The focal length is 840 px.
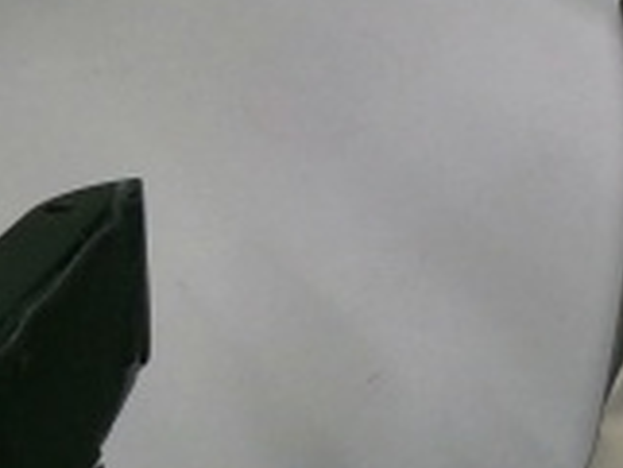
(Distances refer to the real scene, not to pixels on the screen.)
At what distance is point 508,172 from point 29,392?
12.7 cm

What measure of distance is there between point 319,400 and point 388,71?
0.09 m

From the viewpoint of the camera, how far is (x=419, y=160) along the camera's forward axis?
18.1cm

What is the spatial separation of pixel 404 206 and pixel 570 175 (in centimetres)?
3.5

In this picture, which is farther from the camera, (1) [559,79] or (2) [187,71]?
(2) [187,71]

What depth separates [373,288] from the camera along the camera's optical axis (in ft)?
0.54

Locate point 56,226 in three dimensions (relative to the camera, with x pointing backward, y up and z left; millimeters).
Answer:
(-81, 1, 24)

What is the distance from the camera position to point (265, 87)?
0.20 metres

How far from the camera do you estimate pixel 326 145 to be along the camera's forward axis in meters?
0.19

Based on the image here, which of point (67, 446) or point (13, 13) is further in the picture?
point (13, 13)

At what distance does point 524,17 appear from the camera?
204 millimetres

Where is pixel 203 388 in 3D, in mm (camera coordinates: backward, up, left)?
(-157, -28, 19)

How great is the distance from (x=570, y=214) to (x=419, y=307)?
0.04 m

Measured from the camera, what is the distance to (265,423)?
15.0 centimetres

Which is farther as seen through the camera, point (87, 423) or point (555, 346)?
point (555, 346)

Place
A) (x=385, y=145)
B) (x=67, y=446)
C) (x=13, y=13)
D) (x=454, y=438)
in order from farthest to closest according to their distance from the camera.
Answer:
(x=13, y=13)
(x=385, y=145)
(x=454, y=438)
(x=67, y=446)

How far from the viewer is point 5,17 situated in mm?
240

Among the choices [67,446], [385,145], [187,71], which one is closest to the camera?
[67,446]

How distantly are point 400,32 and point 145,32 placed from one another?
69 millimetres

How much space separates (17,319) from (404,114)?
0.14m

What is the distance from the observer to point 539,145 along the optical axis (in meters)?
0.18

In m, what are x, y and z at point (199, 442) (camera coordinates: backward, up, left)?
(-0.150, -0.036, 0.019)

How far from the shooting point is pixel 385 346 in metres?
0.15
